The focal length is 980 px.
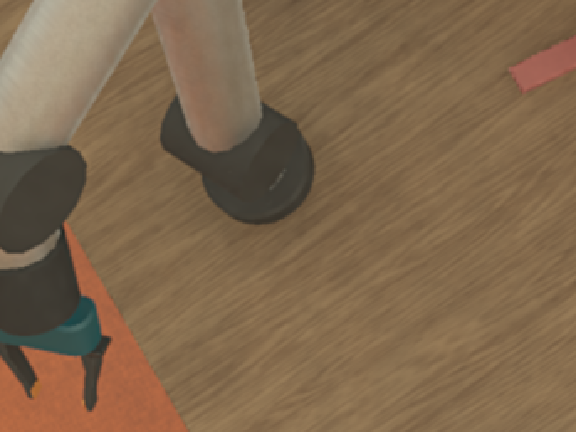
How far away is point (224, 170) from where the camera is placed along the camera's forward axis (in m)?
0.866

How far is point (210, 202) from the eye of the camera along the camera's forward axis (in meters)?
1.025

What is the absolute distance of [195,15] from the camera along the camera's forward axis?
682 mm

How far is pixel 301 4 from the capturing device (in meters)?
1.054

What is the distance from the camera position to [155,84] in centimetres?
106.9

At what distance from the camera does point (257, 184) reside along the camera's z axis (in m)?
0.892

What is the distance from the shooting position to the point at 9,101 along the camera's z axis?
0.655 m
